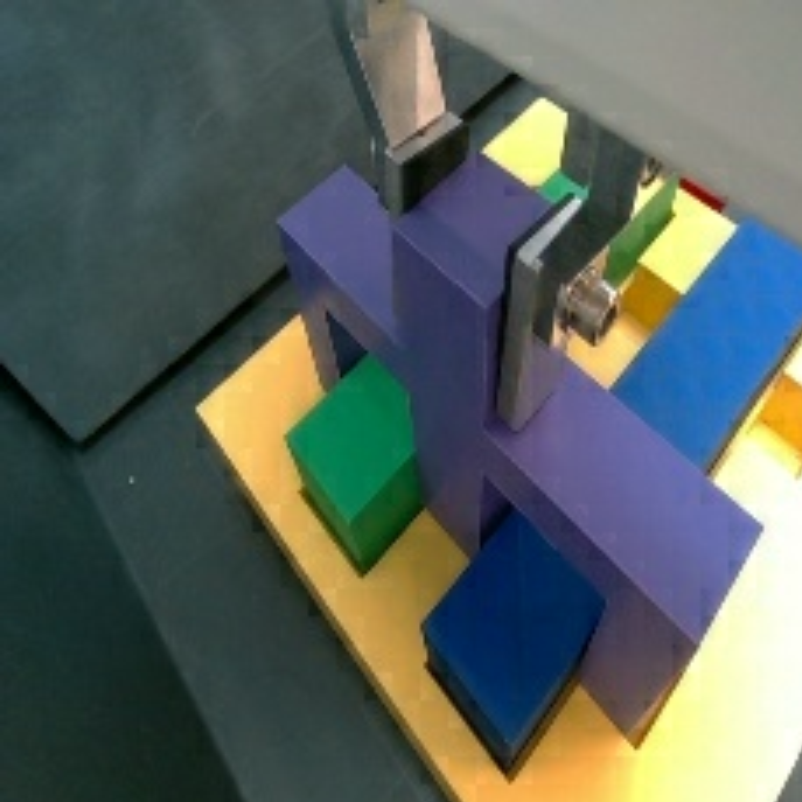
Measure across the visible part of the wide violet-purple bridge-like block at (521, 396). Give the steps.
Real size ≈ 15.5 cm
Edges: (336, 176), (710, 621)
Size in pixels = √((710 − 336)² + (621 − 176)²) = 581 px
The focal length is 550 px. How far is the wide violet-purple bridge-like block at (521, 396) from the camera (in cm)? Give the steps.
Depth = focal length × real size / size in pixels = 550 × 15.5 / 581 = 14.7 cm
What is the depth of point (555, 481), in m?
0.138
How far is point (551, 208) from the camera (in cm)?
12.0
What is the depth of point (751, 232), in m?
0.221
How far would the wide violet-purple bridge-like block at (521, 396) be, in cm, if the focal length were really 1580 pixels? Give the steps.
Depth = focal length × real size / size in pixels = 1580 × 15.5 / 581 = 42.2 cm
